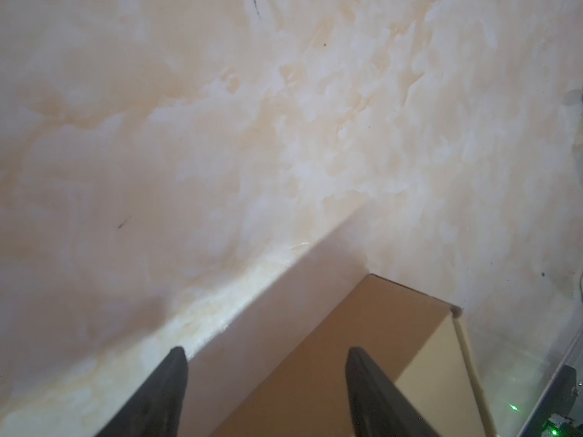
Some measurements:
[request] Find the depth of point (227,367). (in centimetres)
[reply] 12.4 centimetres.
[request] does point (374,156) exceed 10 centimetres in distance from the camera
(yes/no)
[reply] Yes.
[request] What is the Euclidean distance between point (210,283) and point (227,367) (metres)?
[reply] 0.042 metres.
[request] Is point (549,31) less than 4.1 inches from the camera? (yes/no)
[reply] No.
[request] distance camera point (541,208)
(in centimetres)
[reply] 29.2 centimetres.
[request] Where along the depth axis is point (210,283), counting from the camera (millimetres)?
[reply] 113 millimetres.
